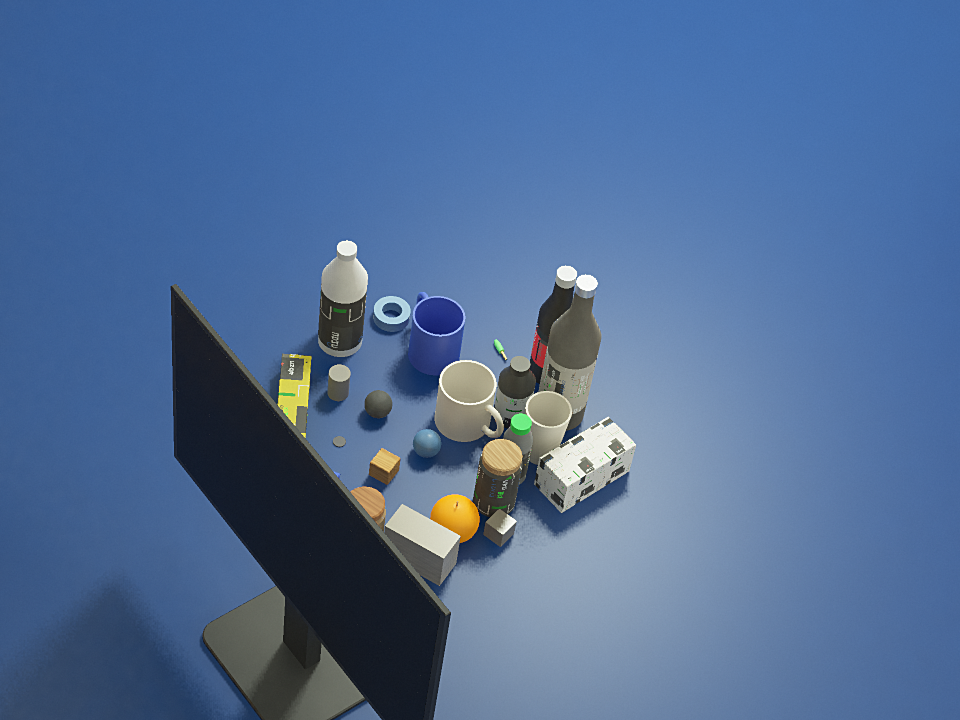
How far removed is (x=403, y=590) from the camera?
2.44 metres

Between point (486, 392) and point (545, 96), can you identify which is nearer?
point (486, 392)

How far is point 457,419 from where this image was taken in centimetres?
313.1

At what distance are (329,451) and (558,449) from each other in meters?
0.34

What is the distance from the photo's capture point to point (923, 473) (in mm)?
3223

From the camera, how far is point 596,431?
312.3 centimetres

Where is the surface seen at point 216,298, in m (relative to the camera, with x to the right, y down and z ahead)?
(-0.416, -0.097, 3.302)

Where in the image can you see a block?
(384,466)

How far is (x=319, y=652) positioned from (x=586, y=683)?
376mm

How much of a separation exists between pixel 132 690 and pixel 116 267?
0.77 m

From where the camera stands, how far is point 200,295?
3.30m

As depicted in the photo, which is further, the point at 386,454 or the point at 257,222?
the point at 257,222

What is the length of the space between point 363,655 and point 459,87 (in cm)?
133.3

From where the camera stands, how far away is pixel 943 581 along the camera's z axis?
3098 millimetres

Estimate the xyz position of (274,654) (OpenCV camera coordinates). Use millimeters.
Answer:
(-284, 407, 2893)

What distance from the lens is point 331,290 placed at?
313.9 cm

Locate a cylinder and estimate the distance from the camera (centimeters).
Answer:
(338, 382), 316.1 centimeters

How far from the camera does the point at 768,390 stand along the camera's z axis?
3.30 metres

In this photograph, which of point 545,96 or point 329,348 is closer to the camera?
point 329,348
